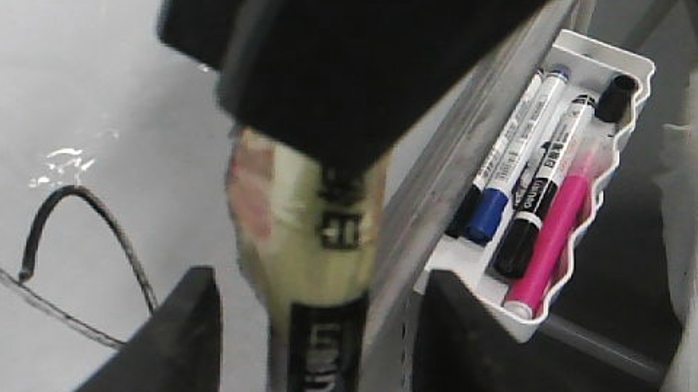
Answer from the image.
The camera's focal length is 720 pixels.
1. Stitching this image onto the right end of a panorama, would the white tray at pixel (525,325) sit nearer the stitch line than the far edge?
No
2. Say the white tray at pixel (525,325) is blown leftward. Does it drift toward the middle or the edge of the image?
The middle
